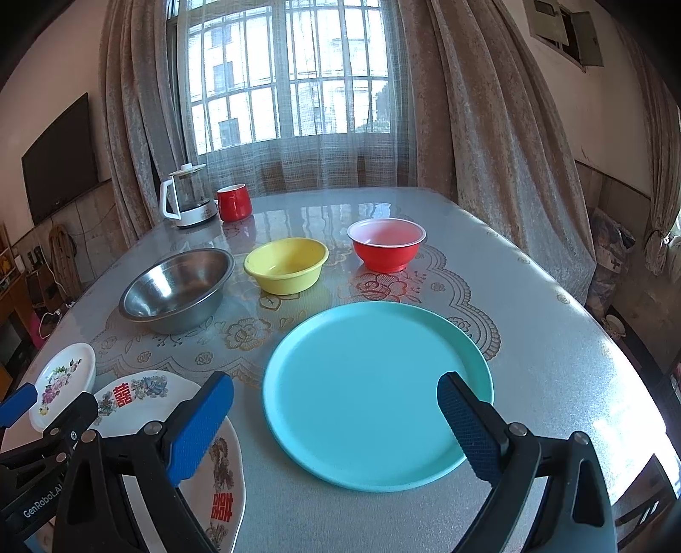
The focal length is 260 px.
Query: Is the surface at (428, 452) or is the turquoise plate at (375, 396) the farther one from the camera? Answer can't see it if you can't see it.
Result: the turquoise plate at (375, 396)
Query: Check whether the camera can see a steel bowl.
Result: yes
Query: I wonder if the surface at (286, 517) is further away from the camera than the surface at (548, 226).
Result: no
